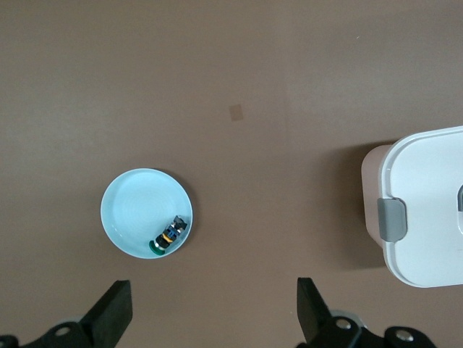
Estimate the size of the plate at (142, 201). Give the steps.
Physical size ~ 18.6 cm
Edge pixels: (113, 180), (180, 247)
Size in the image = sqrt((180 - 113)**2 + (247 - 180)**2) = 95 px
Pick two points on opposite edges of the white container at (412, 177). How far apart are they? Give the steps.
Physical size ~ 22.5 cm
Edge pixels: (412, 135), (412, 285)
Size in the image = 285 - 135 = 150 px
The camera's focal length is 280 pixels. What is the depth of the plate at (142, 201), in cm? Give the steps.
Distance from the camera = focal length * physical size / size in the image = 280 * 18.6 / 95 = 54.8 cm
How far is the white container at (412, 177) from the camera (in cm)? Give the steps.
Distance from the camera = focal length * physical size / size in the image = 280 * 22.5 / 150 = 42.0 cm
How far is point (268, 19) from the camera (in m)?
0.516
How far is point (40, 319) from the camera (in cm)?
61.2
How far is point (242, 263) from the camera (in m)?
0.583
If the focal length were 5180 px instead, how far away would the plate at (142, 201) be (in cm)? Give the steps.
Distance from the camera = focal length * physical size / size in the image = 5180 * 18.6 / 95 = 1014.2 cm
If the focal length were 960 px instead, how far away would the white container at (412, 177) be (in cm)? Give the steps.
Distance from the camera = focal length * physical size / size in the image = 960 * 22.5 / 150 = 144.0 cm
